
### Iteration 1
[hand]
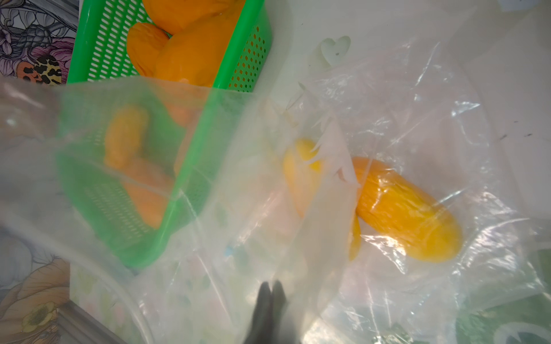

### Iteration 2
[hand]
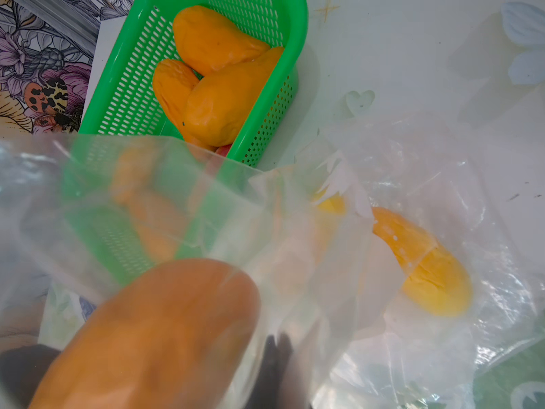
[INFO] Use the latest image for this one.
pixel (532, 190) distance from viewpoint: 21 cm
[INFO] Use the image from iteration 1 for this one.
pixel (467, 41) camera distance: 18 cm
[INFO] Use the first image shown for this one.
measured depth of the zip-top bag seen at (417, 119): 20 cm
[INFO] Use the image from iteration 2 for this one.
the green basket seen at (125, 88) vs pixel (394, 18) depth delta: 7 cm
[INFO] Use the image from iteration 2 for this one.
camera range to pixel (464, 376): 21 cm
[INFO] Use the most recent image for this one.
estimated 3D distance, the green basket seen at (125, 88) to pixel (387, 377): 49 cm
